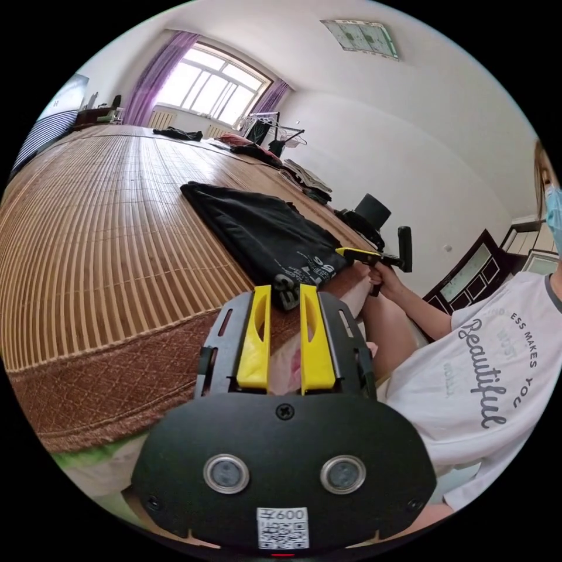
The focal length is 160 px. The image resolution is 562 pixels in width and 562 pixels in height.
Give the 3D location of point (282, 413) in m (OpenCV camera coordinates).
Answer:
(0.000, 0.046, 0.049)

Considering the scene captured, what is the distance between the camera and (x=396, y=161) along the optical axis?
6.493 feet

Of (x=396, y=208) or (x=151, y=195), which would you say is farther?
(x=396, y=208)

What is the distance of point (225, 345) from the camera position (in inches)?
3.00

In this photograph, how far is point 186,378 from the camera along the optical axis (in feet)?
0.35

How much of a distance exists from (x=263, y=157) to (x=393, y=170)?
8.161ft

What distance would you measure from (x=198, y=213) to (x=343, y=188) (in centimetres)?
323.6

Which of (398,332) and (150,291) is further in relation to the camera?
(398,332)

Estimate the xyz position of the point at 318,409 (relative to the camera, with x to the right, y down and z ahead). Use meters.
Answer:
(0.012, 0.042, 0.046)

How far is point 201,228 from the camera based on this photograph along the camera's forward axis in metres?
0.24

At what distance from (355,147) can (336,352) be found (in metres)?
3.66

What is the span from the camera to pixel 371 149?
2.13 metres

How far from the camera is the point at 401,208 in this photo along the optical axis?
2238 millimetres

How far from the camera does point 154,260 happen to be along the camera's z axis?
157 mm

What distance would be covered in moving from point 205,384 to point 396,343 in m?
0.57

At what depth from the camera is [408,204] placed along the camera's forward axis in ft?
7.03

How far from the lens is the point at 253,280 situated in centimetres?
22.7

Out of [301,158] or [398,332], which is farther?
[301,158]

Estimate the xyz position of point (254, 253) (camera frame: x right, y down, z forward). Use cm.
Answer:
(-4.2, -4.7, 23.7)

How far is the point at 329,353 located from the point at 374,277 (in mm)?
452

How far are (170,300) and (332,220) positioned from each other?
33.09 inches

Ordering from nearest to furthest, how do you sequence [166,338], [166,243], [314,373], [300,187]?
[314,373] → [166,338] → [166,243] → [300,187]

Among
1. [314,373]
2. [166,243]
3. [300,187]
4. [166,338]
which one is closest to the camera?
[314,373]
